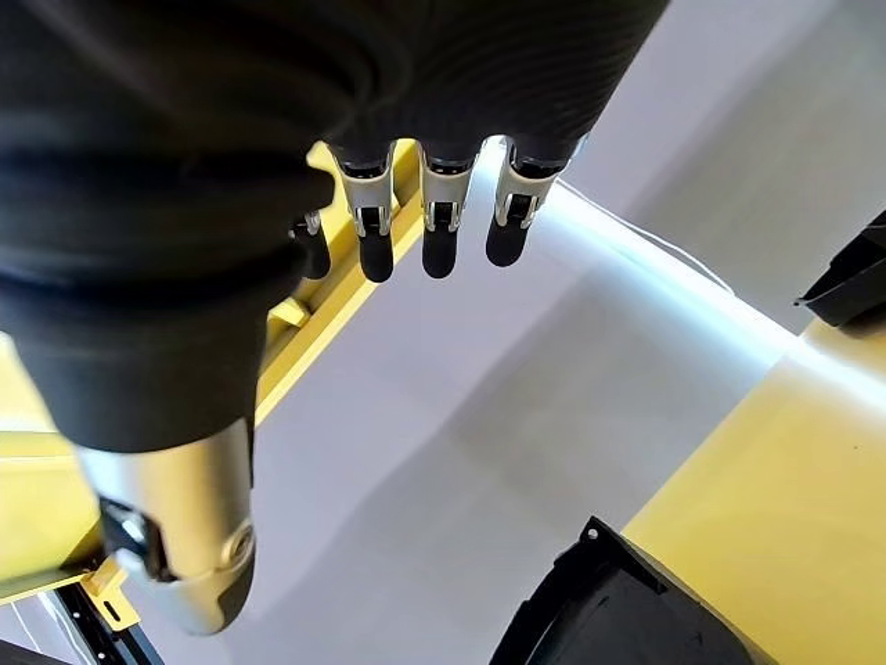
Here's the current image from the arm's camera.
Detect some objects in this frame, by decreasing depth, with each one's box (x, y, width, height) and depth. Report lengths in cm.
LED light strip: [478, 141, 408, 268], 74.3 cm
yellow metal shelf: [624, 321, 262, 344], 21.7 cm

